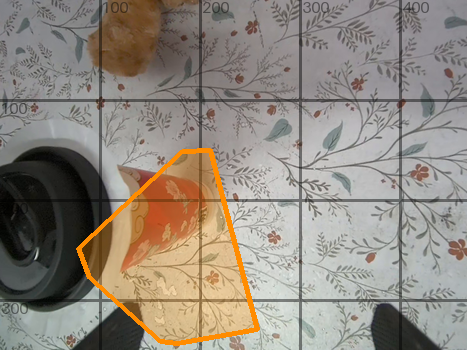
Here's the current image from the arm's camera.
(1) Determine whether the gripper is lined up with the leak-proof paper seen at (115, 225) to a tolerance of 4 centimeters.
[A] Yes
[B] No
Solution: [B] No
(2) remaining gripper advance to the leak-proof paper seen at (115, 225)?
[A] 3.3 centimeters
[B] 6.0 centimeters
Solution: [B] 6.0 centimeters
